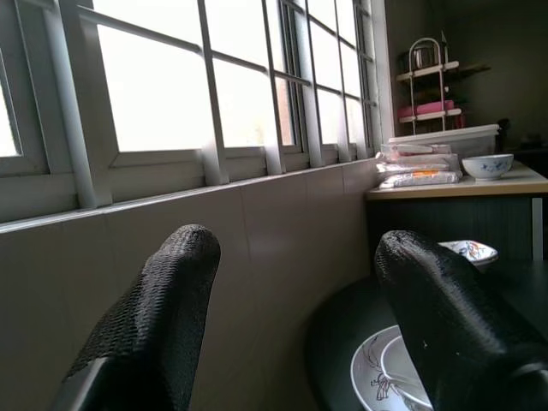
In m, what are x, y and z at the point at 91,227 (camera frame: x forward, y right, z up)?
(0.283, -0.148, -0.017)

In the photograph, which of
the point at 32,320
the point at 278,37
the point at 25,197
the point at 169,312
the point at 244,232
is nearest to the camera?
the point at 169,312

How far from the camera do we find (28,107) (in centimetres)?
33.2

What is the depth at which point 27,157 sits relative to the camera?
1.091 ft

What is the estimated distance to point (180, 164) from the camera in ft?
1.607

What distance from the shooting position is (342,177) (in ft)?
2.680

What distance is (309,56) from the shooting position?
836 mm

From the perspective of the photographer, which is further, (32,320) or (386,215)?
(386,215)

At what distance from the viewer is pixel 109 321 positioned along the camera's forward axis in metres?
0.062

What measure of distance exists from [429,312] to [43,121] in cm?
38.4

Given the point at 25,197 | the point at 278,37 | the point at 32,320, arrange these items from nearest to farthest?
the point at 32,320
the point at 25,197
the point at 278,37

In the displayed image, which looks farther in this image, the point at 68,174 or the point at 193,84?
the point at 193,84

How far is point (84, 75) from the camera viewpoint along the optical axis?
0.342 m

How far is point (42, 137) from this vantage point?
1.120ft

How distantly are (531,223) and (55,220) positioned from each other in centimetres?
92.7

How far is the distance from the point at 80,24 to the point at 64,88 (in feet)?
0.211

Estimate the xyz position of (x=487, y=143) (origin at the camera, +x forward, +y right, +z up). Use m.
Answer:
(1.028, 0.634, 0.187)

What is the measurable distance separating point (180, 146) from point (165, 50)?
12.9cm

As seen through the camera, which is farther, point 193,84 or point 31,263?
point 193,84

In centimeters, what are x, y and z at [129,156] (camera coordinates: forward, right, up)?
(41.9, -17.3, 6.0)

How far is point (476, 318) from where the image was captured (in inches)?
2.44

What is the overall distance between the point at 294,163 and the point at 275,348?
0.430 metres

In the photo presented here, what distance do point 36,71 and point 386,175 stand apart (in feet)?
2.891
